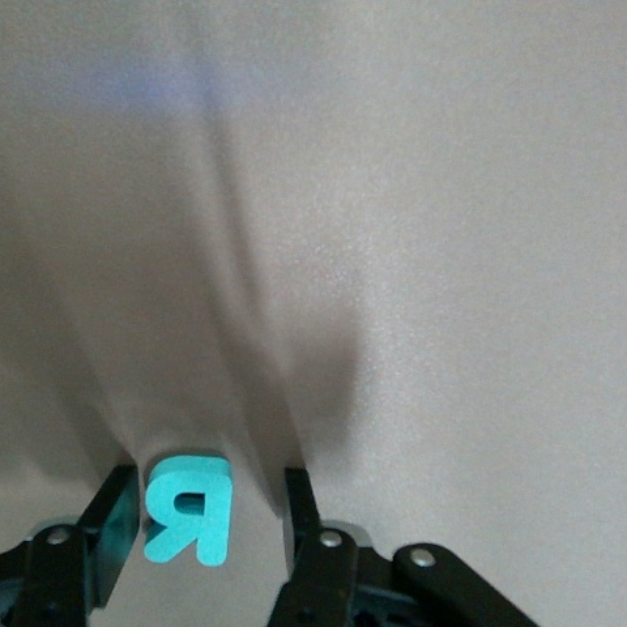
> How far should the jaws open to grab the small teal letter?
0.9 inches.
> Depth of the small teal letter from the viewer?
5.6 inches.
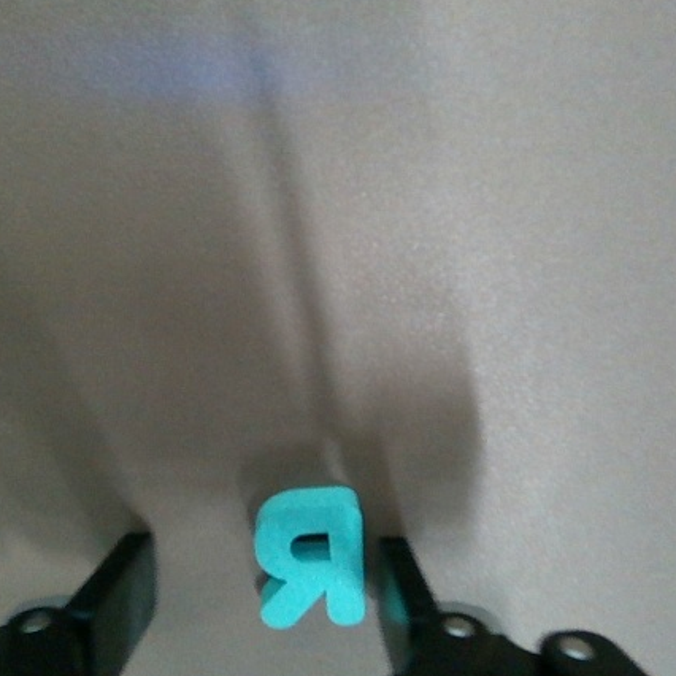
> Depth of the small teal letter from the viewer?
5.4 inches.
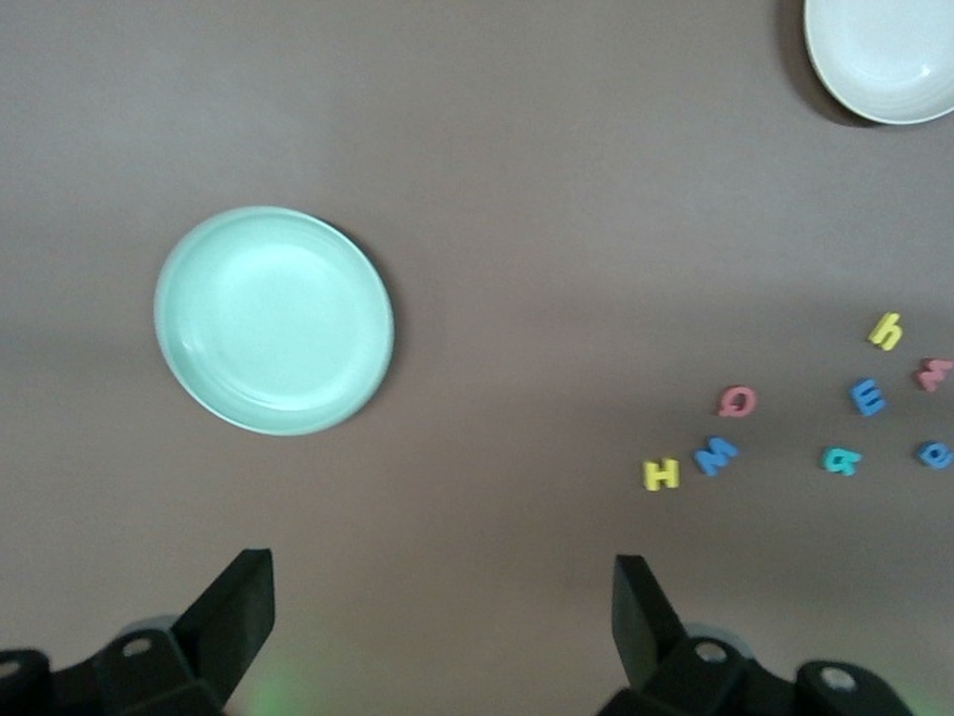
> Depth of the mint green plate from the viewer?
20.5 inches.
